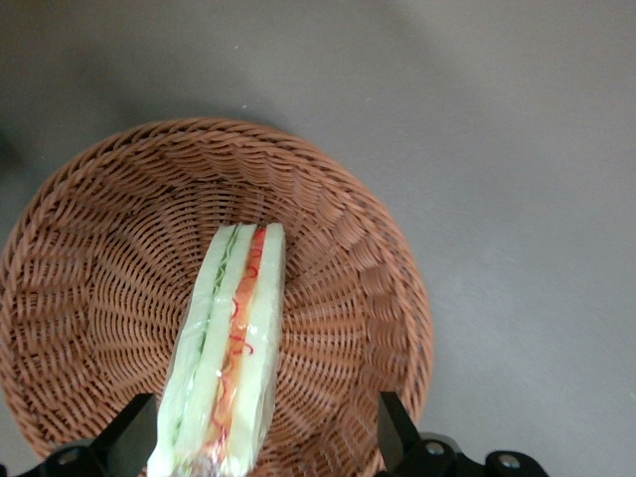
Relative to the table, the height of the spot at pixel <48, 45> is 0.0 inches.
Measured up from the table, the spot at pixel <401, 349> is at 1.8 inches.
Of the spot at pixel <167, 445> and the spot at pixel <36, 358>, the spot at pixel <167, 445> is higher.
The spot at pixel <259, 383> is 3.7 inches above the table.
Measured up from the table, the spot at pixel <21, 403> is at 2.0 inches.
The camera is 11.3 inches above the table.
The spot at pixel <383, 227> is 2.2 inches above the table.
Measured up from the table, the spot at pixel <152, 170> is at 1.3 inches.
